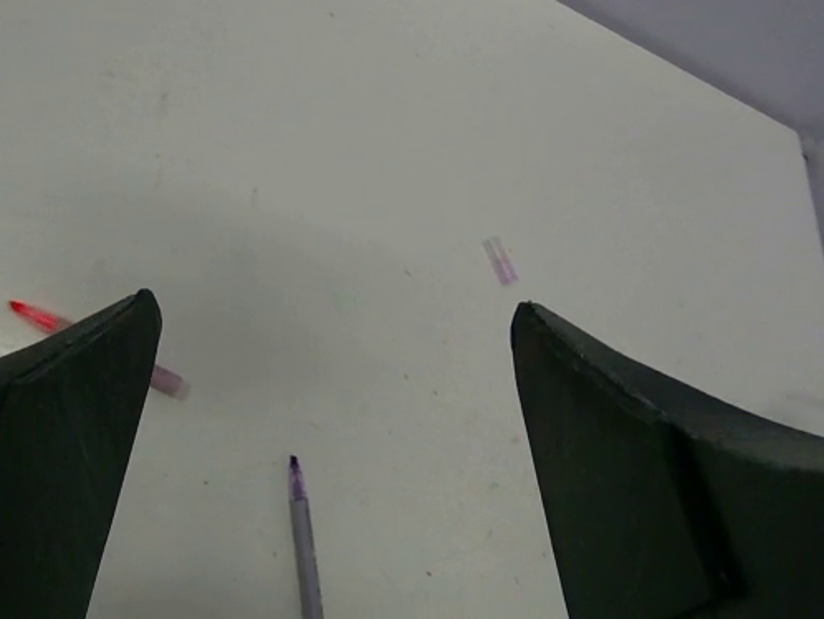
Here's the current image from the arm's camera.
Q: Once the image is turned upside down by a half-turn rotation, is the red pen at [166, 381] on the left or right of the grey pen at [298, 495]?
A: right
Q: Approaching the grey pen at [298, 495] to sweep it apart from the red pen at [166, 381]: come at it from the right or left, in camera terms?
A: left
